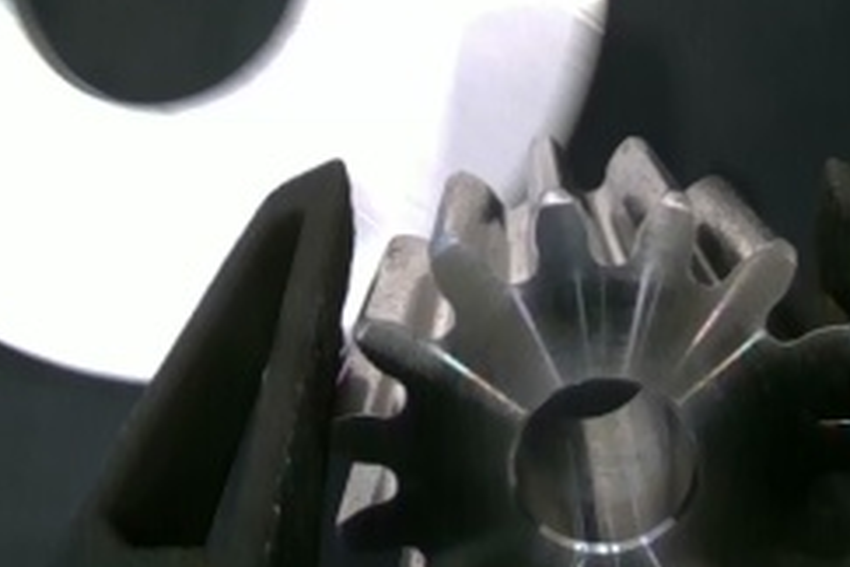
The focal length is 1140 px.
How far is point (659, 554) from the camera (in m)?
0.10
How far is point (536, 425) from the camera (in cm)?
10.2
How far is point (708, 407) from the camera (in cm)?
9.8
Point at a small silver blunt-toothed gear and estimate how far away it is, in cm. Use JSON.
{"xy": [589, 428], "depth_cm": 10.3}
